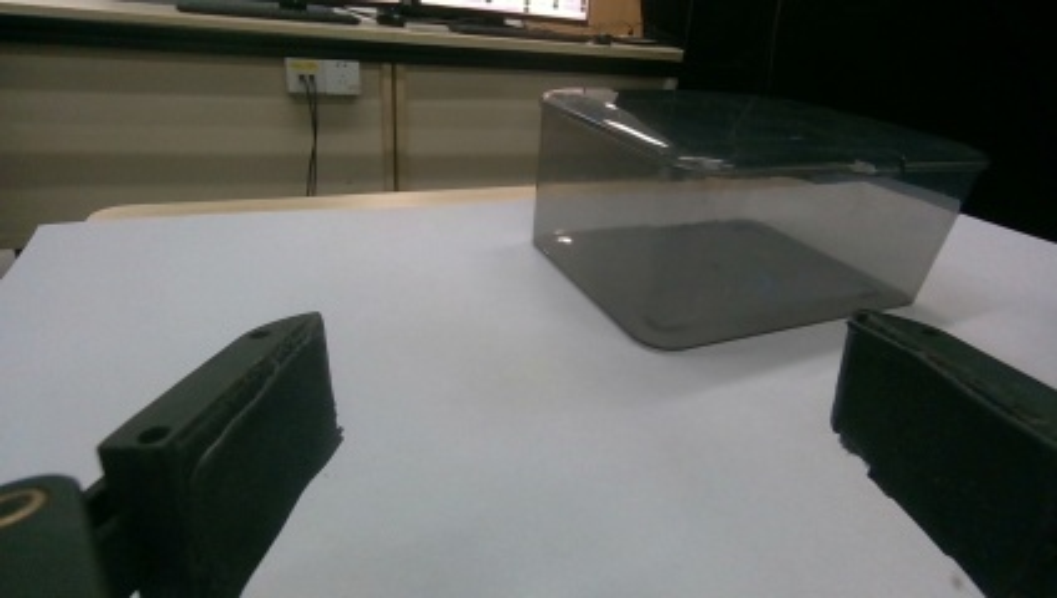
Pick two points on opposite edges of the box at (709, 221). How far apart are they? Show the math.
True size ≈ 25.9 cm
Edge pixels: (533, 212), (949, 235)
Size in pixels = sqrt((949 - 533)^2 + (235 - 212)^2) = 417 px
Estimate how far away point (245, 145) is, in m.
1.309
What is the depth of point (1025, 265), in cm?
44.8
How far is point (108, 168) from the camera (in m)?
1.211
